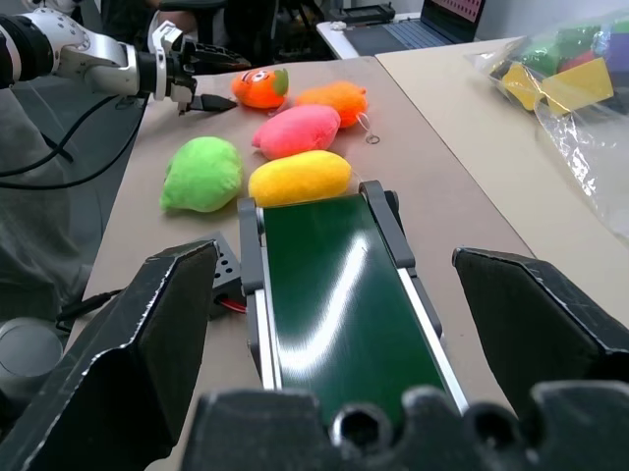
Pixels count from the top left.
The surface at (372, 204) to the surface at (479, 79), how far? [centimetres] roughly 43.2 cm
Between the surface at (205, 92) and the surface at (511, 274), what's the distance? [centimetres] roughly 60.7 cm
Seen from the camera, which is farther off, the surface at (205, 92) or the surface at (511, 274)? the surface at (205, 92)
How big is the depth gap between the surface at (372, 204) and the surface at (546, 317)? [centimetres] roughly 22.0 cm
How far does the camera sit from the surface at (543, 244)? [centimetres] roughly 34.0 cm
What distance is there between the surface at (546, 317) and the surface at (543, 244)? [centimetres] roughly 31.7 cm
